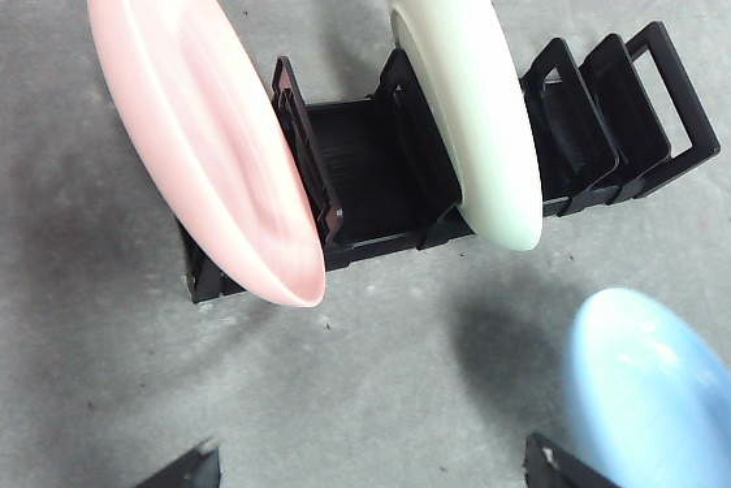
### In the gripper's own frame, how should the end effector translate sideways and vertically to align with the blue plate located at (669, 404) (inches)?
Right: 7.6 in / down: 4.8 in.

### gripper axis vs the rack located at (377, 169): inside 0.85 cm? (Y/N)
N.

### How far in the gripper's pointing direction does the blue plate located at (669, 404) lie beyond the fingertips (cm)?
About 24.0 cm.

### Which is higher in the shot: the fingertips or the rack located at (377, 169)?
The rack located at (377, 169).

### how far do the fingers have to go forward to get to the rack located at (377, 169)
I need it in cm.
About 33.0 cm.

